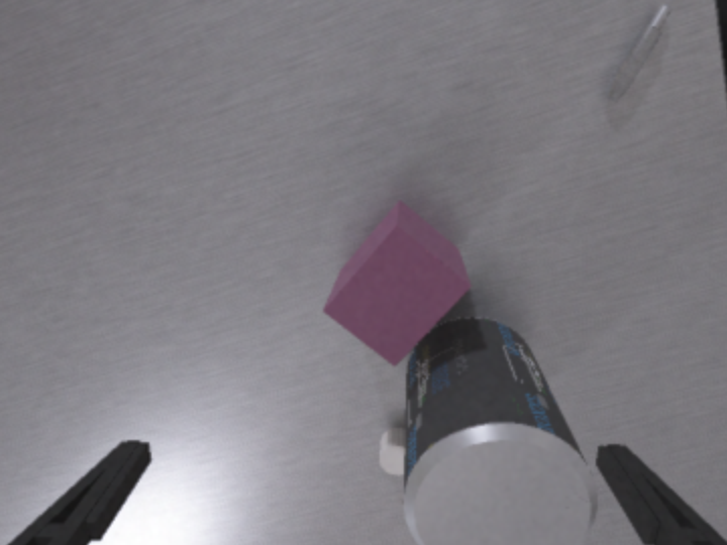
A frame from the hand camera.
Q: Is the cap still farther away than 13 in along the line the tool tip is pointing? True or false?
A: False.
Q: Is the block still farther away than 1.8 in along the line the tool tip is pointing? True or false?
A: True.
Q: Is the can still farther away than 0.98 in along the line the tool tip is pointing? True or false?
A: True.
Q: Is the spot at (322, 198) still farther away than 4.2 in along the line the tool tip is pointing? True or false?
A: True.
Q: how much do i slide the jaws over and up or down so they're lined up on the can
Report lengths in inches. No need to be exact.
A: 2 to the right, 2 down
